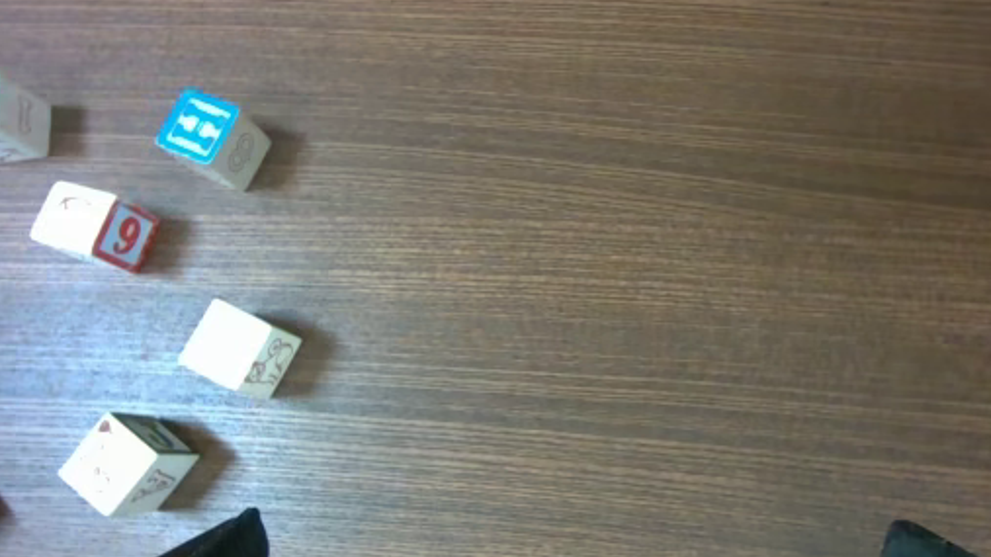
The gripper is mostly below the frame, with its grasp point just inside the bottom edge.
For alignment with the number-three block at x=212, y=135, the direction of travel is left.
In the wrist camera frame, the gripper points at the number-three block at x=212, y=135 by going up.
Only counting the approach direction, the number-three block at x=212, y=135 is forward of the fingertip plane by 220mm.
